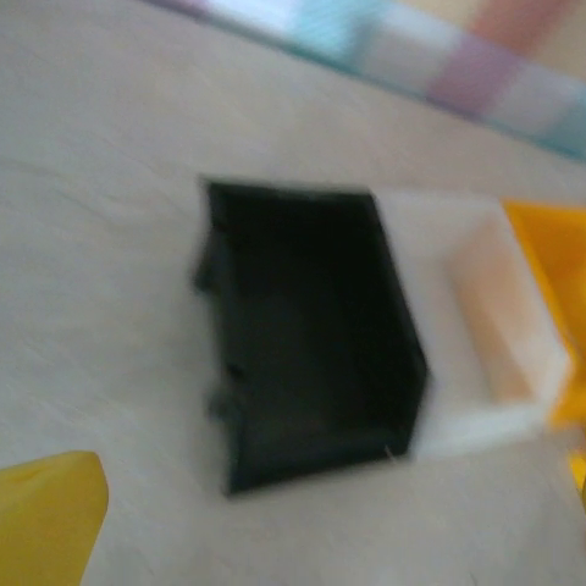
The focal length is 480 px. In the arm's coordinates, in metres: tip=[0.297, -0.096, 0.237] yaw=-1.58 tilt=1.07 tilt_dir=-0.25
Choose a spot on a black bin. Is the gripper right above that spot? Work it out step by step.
Black bin: pixel (325, 365)
Spot straight below the gripper: (181, 555)
Gap right in the image ≈ 0.081 m
Gap up in the image ≈ 0.124 m
Image right, in the arm's axes = (cos(yaw), sin(yaw)) = (cos(-1.58), sin(-1.58)) = (-0.009, -1.000)
Image up, in the arm's axes = (-sin(yaw), cos(yaw)) = (1.000, -0.009)
Move = gap right × image right + gap up × image up = 0.081 × (-0.009, -1.000) + 0.124 × (1.000, -0.009) = (0.123, -0.082) m
Target = tip + move = (0.297, -0.096) + (0.123, -0.082) = (0.420, -0.178) m
Length of the move = √(0.123² + (-0.082)²) = 0.148 m
Lined up (within 0.02 m)? 0.148 ≥ 0.02, so no
